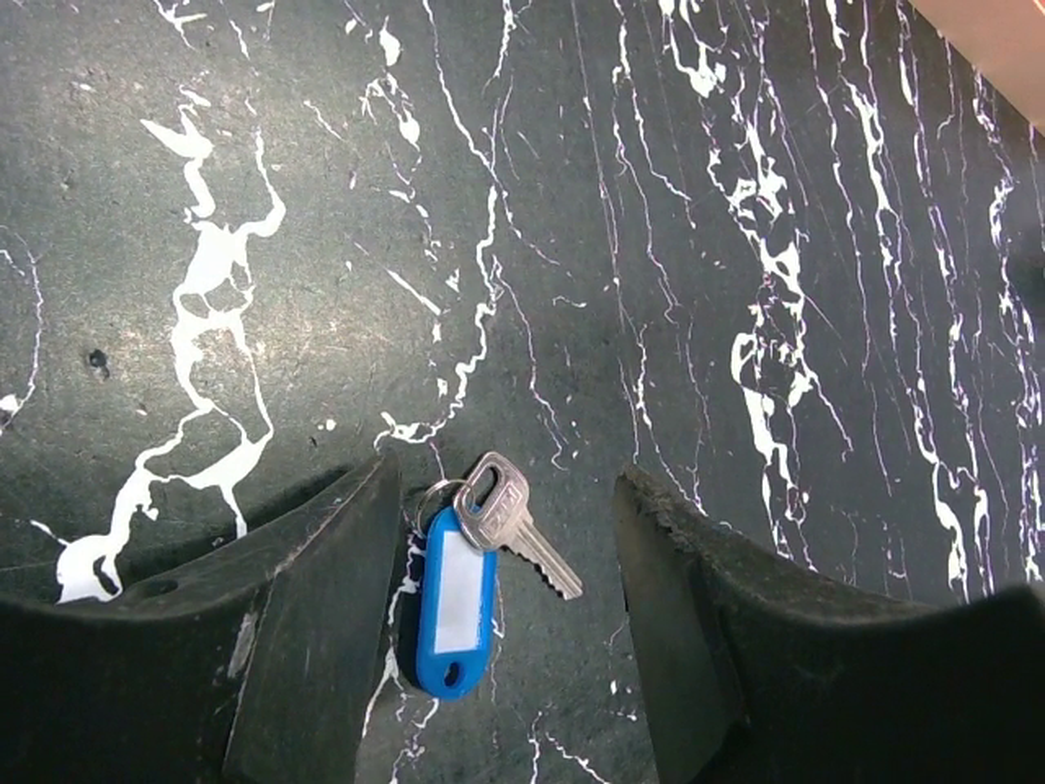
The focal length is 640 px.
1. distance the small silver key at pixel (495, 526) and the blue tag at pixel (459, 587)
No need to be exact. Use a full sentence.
The real-world distance between the small silver key at pixel (495, 526) and the blue tag at pixel (459, 587) is approximately 0.02 m.
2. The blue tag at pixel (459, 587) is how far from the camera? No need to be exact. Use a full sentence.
The estimated depth of the blue tag at pixel (459, 587) from the camera is 0.16 m.
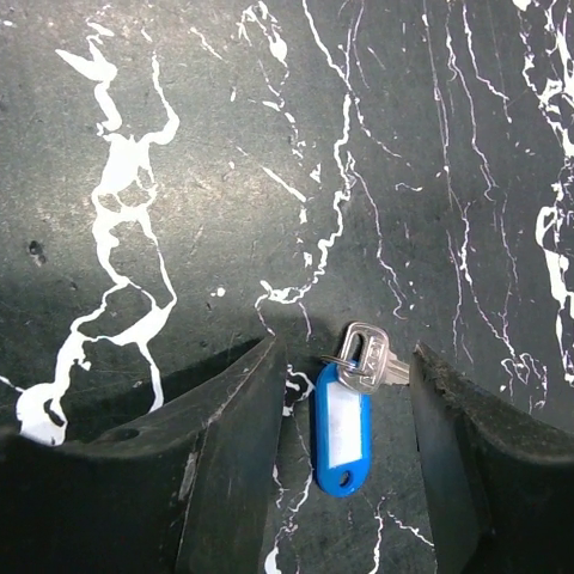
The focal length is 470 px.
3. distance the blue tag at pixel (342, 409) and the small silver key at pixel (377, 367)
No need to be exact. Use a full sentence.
The real-world distance between the blue tag at pixel (342, 409) and the small silver key at pixel (377, 367) is approximately 0.02 m.
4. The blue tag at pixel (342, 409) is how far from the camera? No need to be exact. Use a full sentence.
The estimated depth of the blue tag at pixel (342, 409) from the camera is 0.16 m.
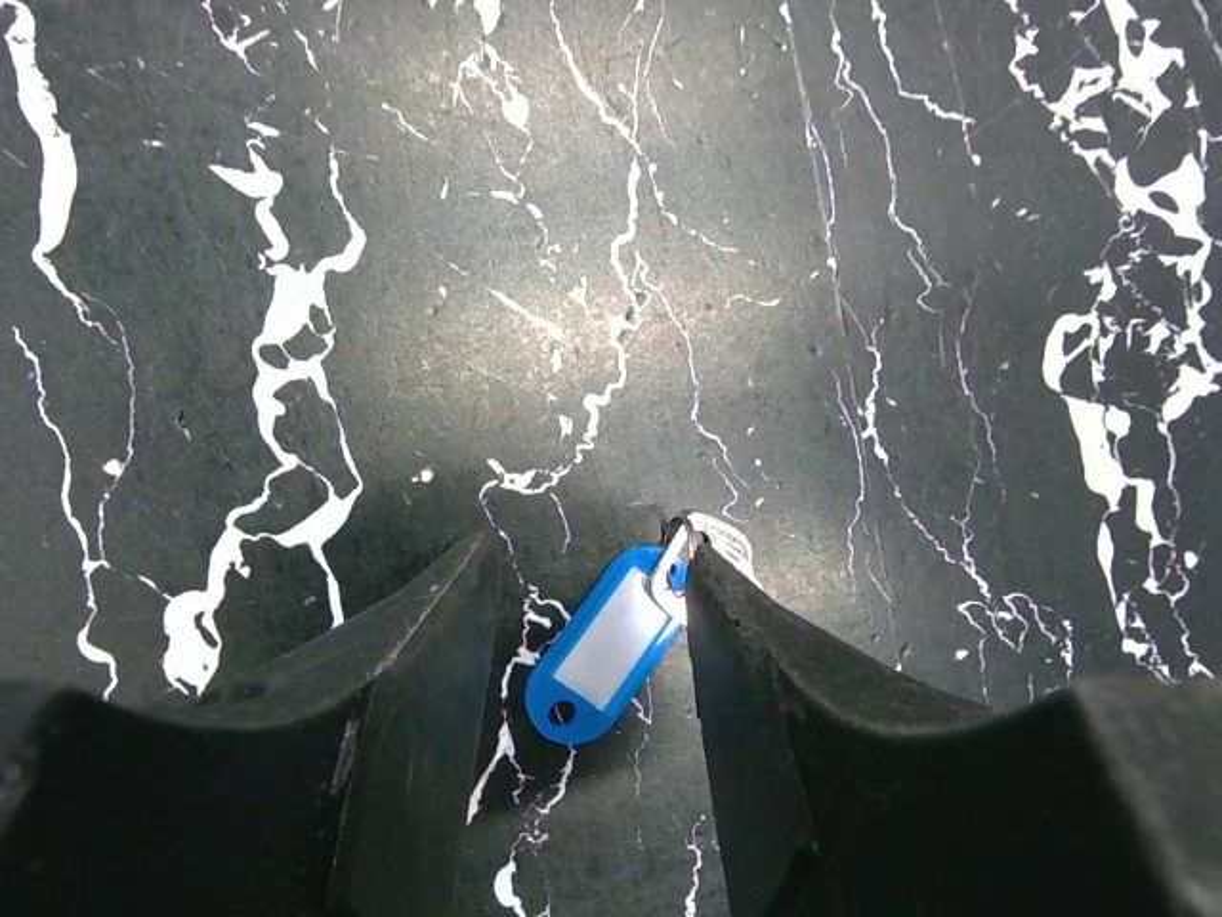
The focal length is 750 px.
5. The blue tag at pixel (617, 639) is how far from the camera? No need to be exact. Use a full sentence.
The estimated depth of the blue tag at pixel (617, 639) from the camera is 0.16 m.
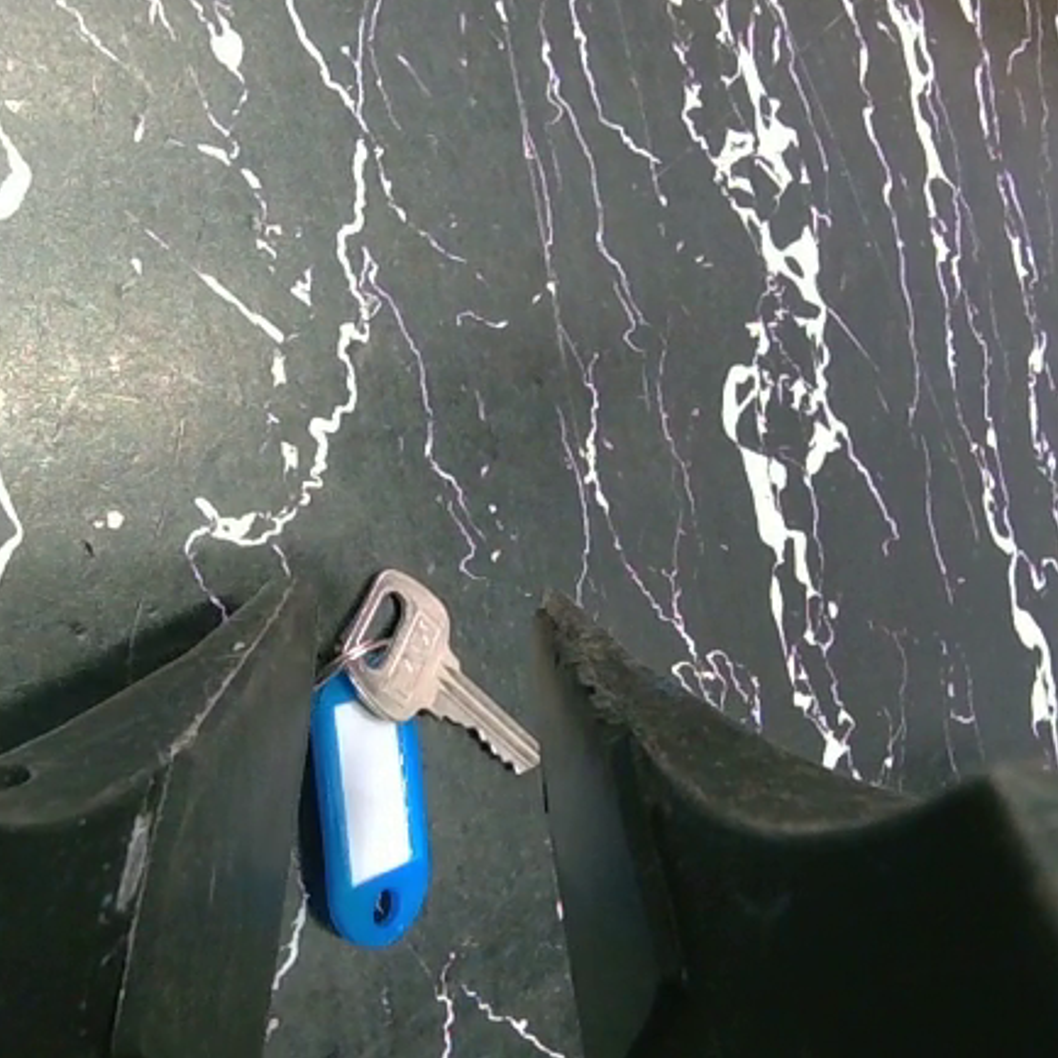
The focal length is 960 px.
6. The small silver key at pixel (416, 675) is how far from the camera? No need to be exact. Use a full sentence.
The estimated depth of the small silver key at pixel (416, 675) from the camera is 0.17 m.
